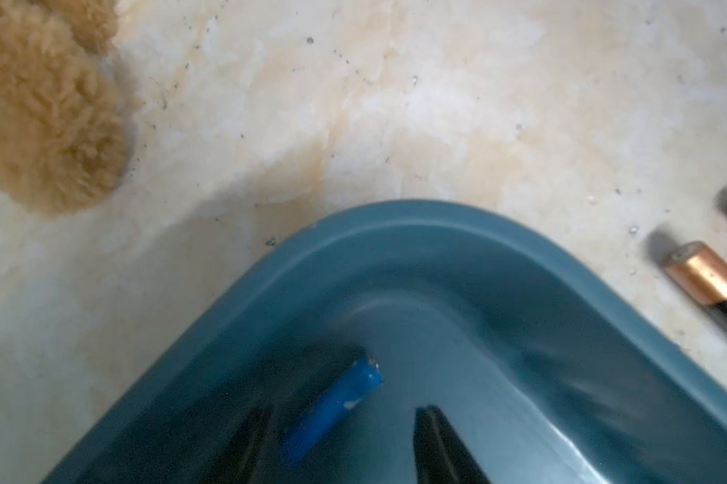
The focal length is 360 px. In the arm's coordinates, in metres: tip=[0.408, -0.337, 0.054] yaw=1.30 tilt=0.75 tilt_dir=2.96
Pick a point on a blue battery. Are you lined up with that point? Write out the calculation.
Blue battery: pixel (331, 413)
Where the gripper would land if lowered vertically: (361, 403)
Gap right in the image ≈ -0.011 m
Gap up in the image ≈ -0.003 m
Image right, in the arm's axes = (cos(yaw), sin(yaw)) = (cos(1.30), sin(1.30)) = (0.267, 0.964)
Image up, in the arm's axes = (-sin(yaw), cos(yaw)) = (-0.964, 0.267)
Move = gap right · image right + gap up · image up = -0.011 · (0.267, 0.964) + (-0.003) · (-0.964, 0.267) = (0.000, -0.011) m
Target = tip + move = (0.408, -0.337) + (0.000, -0.011) = (0.408, -0.348) m
Distance to move = √(0.000² + (-0.011)²) = 0.011 m
Lined up (within 0.02 m)? 0.011 < 0.02, so yes
